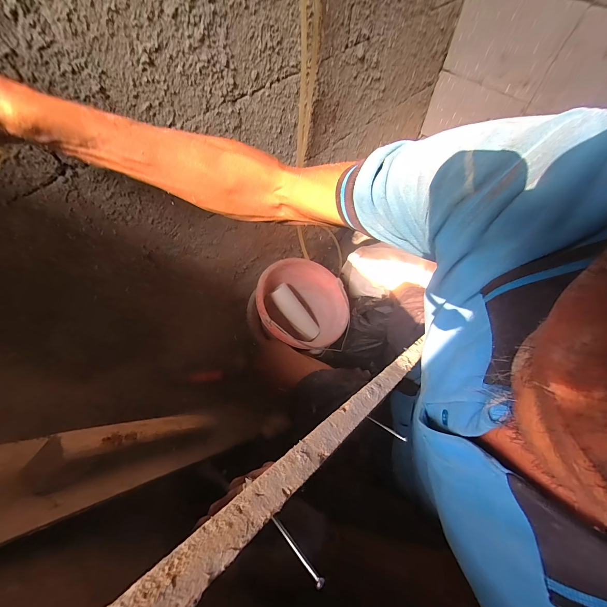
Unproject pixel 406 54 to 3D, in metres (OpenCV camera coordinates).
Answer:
(0.277, -0.672, 0.782)

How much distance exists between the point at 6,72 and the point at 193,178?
263mm

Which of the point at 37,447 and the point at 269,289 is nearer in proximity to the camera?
the point at 37,447

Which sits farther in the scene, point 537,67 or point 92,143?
point 537,67

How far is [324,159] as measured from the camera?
0.817 m

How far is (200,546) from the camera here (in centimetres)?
11.8

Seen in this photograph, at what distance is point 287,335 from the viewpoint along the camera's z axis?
0.672 m

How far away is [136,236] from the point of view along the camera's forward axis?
56.5 cm

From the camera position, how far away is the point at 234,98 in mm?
527

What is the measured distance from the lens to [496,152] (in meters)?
0.169

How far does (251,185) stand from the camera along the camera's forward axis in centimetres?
32.0

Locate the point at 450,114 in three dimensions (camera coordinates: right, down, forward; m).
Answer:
(0.516, -0.663, 1.017)

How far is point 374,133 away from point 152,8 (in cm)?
69.0

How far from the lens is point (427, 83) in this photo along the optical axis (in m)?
0.927

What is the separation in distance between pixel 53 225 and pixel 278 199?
1.295ft

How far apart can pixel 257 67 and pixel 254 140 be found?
12.3cm

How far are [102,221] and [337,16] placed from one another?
0.592 meters

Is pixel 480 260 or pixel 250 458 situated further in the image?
pixel 250 458

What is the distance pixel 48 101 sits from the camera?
0.221 metres

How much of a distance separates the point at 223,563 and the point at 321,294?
28.54 inches

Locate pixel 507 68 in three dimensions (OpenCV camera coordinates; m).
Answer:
(0.554, -0.638, 0.789)

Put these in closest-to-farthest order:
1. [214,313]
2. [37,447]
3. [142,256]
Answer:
[37,447]
[142,256]
[214,313]

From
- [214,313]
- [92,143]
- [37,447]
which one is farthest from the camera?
[214,313]
